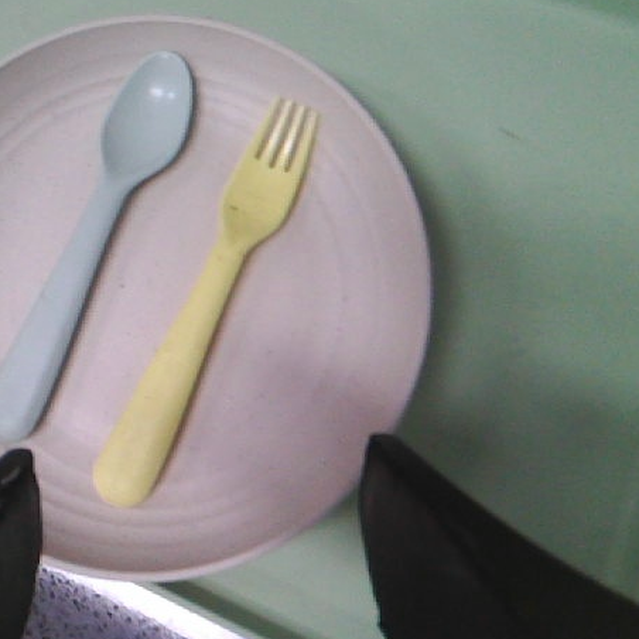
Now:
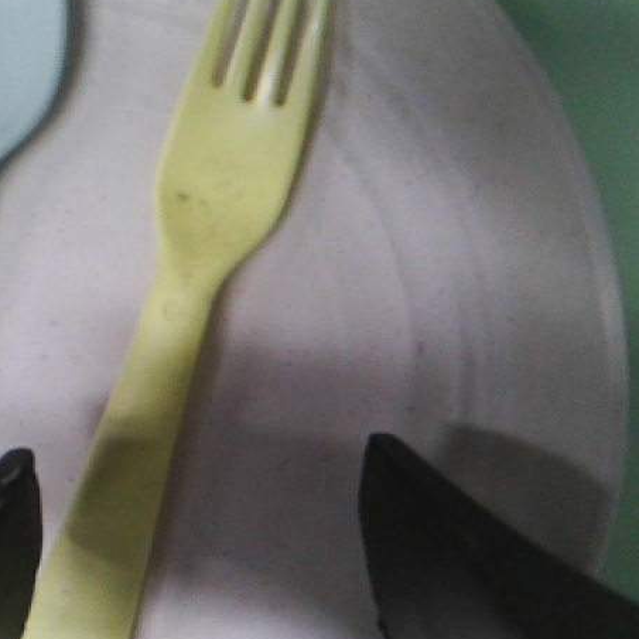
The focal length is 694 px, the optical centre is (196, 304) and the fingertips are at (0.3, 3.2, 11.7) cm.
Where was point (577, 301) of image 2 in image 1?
[420, 279]
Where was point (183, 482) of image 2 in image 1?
[213, 355]
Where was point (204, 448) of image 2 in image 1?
[227, 338]
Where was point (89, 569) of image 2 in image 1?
[155, 395]
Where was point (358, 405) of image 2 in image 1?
[311, 325]
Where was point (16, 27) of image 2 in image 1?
[164, 117]
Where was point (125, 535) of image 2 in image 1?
[179, 374]
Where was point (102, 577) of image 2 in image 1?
[161, 401]
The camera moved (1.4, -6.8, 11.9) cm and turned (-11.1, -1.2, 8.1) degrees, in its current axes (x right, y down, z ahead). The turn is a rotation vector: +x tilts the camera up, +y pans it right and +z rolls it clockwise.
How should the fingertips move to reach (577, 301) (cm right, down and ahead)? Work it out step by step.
Match in image 1: (420, 279)
Lens distortion: small
Corrected for the turn = (420, 279) rotated by (11.1, 1.2, -8.1) degrees = (428, 107)
Disparity in y = 107 - 301 = -194 px
Pixels from centre = 107 - 304 = -197 px
Depth = (focal length * move down - pixels from centre * move ahead) / disparity = (694 * (-6.8) - (-197) * 11.9) / (-194) = (-4719.2 - (-2344.3)) / (-194) = -2374.9 / (-194) = 12.2 cm
Right of the camera = (x - centre x) * depth / focal length = (577 - 196) * 12.2 / 694 = 6.7 cm
Down from the camera = (y - centre y) * depth / focal length = (301 - 304) * 12.2 / 694 = -0.1 cm
From the fingertips = (right, down, depth) - fingertips = (6.7, -0.1, 12.2) - (0.3, 3.2, 11.7) = (6.4, -3.3, 0.5) cm
Is that point where the fingertips would close? no
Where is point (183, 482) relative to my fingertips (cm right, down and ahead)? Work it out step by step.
Match in image 1: (213, 355)
Lens distortion: small
Corrected for the turn = (213, 355) rotated by (11.1, 1.2, -8.1) degrees = (225, 217)
Disparity in y = 217 - 482 = -265 px
Pixels from centre = 217 - 304 = -87 px
Depth = (focal length * move down - pixels from centre * move ahead) / disparity = (694 * (-6.8) - (-87) * 11.9) / (-265) = (-4719.2 - (-1035.3)) / (-265) = -3683.9 / (-265) = 13.9 cm
Right of the camera = (x - centre x) * depth / focal length = (183 - 196) * 13.9 / 694 = -0.3 cm
Down from the camera = (y - centre y) * depth / focal length = (482 - 304) * 13.9 / 694 = 3.6 cm
From the fingertips = (right, down, depth) - fingertips = (-0.3, 3.6, 13.9) - (0.3, 3.2, 11.7) = (-0.6, 0.4, 2.2) cm
Is that point where the fingertips would close? no
